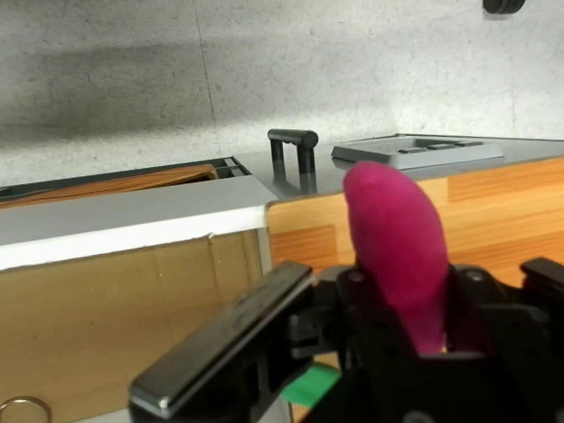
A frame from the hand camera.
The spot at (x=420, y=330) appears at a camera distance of 13.0 centimetres.
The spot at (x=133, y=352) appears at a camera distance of 33.0 centimetres.
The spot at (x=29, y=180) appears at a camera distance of 78.2 centimetres.
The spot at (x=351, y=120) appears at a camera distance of 84.4 centimetres.
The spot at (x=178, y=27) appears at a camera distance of 76.8 centimetres.
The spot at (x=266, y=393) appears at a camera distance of 10.1 centimetres.
